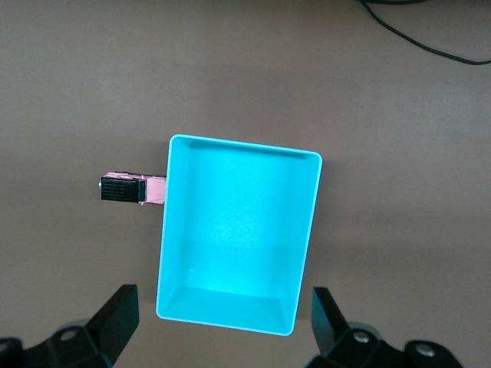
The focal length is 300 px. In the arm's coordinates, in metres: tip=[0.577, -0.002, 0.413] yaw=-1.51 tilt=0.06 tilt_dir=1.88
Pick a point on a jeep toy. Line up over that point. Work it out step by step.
Jeep toy: pixel (131, 188)
Spot straight below the gripper: (251, 188)
Gap right in the picture ≈ -0.215 m
Gap up in the picture ≈ 0.006 m
Picture right, in the arm's axes = (cos(yaw), sin(yaw)) = (cos(-1.51), sin(-1.51)) = (0.061, -0.998)
Picture up, in the arm's axes = (-sin(yaw), cos(yaw)) = (0.998, 0.061)
Move = gap right × picture right + gap up × picture up = -0.215 × (0.061, -0.998) + 0.006 × (0.998, 0.061) = (-0.007, 0.215) m
Goal = tip + move = (0.577, -0.002) + (-0.007, 0.215) = (0.570, 0.213) m
Distance to move = √((-0.007)² + 0.215²) = 0.215 m
Lined up before moving (within 0.02 m)? 0.215 ≥ 0.02, so no
